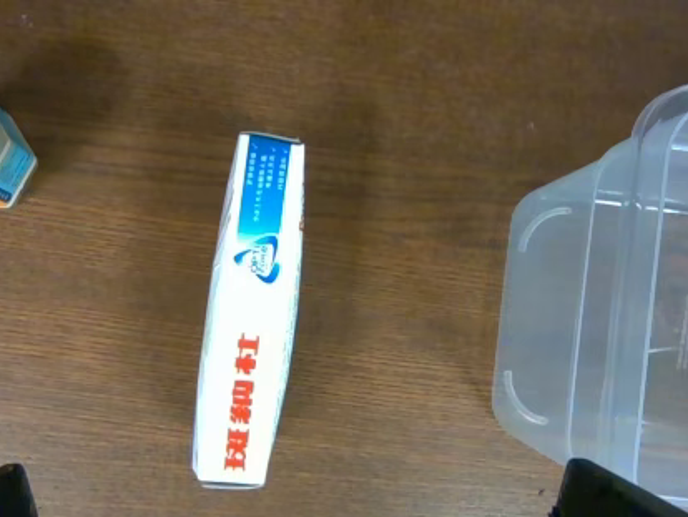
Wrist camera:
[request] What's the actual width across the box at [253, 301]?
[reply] It measures about 3.0 centimeters.
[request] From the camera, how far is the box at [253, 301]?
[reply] 18.7 centimeters from the camera.
